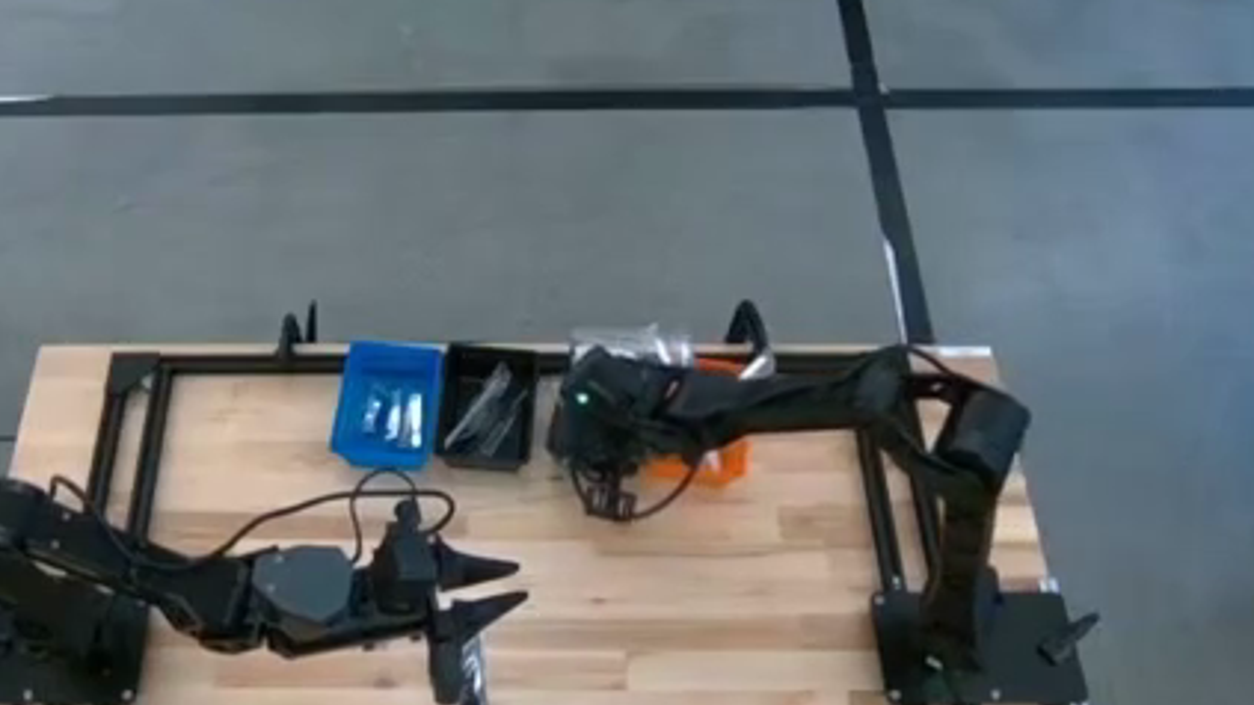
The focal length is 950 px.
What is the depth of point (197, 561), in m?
0.756
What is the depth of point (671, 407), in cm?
87.6
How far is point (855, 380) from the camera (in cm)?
74.8
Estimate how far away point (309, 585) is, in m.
0.702
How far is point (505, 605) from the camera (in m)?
0.812
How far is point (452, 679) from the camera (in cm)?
74.4
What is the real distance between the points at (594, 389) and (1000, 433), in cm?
36.0
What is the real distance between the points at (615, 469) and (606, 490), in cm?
2.7
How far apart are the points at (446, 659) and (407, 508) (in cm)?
14.6
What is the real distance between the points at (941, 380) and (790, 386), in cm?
11.6
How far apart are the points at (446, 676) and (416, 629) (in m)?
0.065
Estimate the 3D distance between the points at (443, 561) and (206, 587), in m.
0.198
